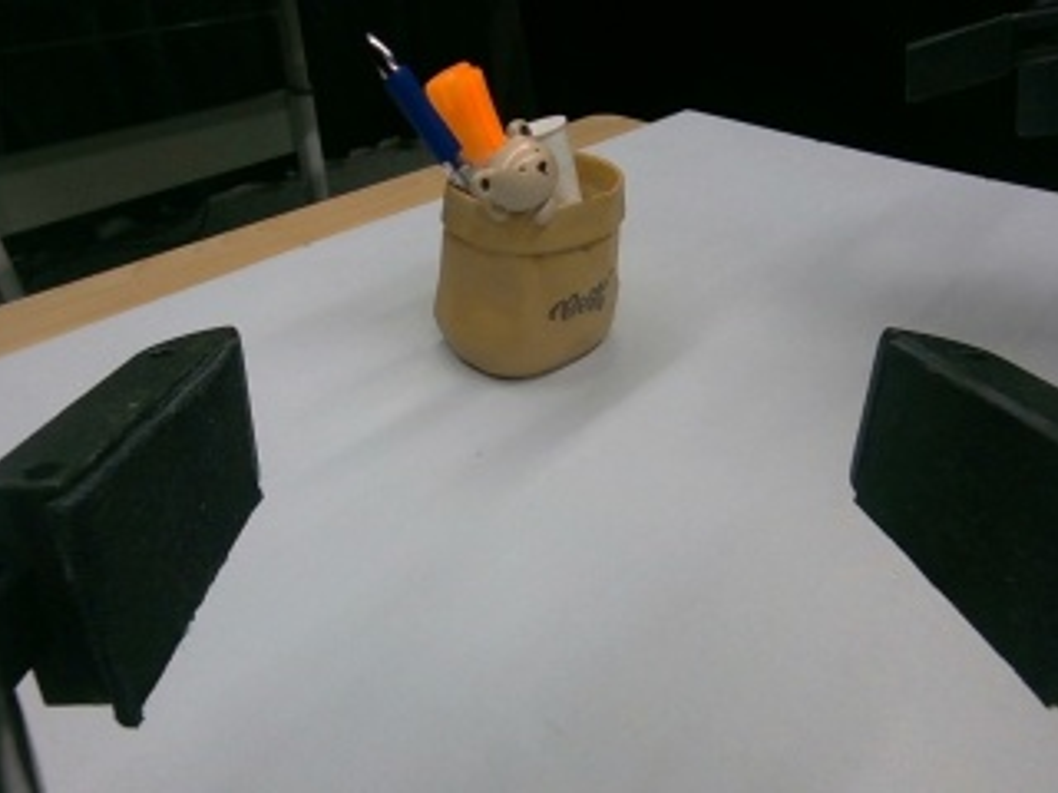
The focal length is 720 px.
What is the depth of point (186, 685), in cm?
20.2
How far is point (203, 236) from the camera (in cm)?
195.3
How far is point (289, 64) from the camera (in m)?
1.675
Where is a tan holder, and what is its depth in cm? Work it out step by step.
Position in the image: (530, 272)
Edges: (441, 256), (616, 270)
Size in the image = √((616 − 441)² + (270 − 256)²) = 176 px
True size ≈ 7.6 cm
Depth = focal length × true size ÷ size in the image = 720 × 7.6 ÷ 176 = 31.1 cm
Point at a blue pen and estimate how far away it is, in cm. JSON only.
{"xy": [428, 110], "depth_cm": 28.2}
